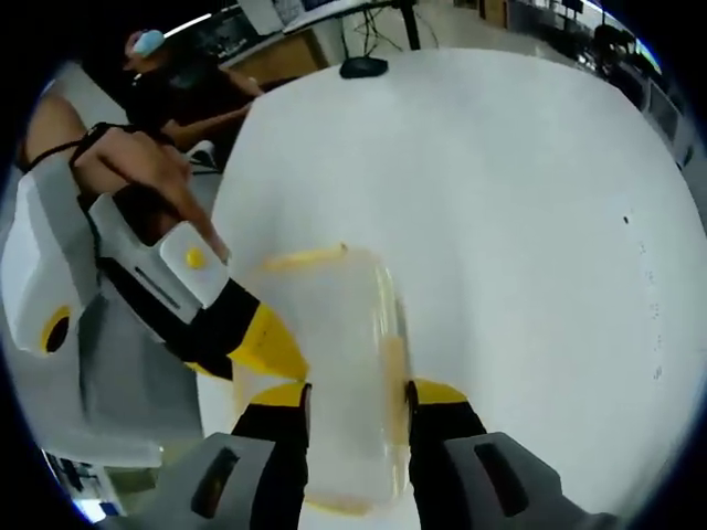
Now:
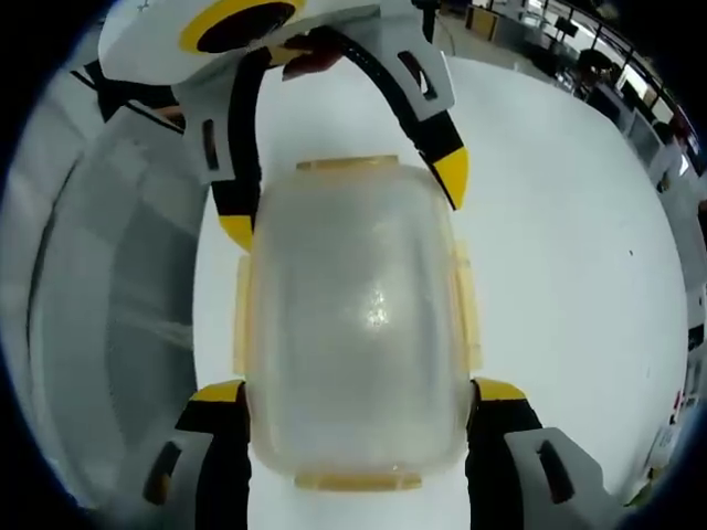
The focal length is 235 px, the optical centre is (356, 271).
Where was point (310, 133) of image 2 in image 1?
[283, 147]
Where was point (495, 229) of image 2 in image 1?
[415, 199]
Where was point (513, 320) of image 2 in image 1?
[424, 282]
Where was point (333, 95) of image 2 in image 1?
[305, 111]
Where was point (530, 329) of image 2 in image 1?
[448, 293]
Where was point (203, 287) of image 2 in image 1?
hidden
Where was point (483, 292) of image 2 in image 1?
[392, 255]
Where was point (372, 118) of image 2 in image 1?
[329, 126]
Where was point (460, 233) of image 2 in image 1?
[376, 207]
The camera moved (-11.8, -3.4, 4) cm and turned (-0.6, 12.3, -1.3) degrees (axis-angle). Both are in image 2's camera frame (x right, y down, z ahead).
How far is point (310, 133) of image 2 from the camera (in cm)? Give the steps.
In image 1: (283, 147)
Lens distortion: too large to triangulate
Estimated depth ≈ 23.9 cm
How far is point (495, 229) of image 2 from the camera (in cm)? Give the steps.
In image 1: (415, 199)
Lens distortion: too large to triangulate
Estimated depth ≈ 18.9 cm
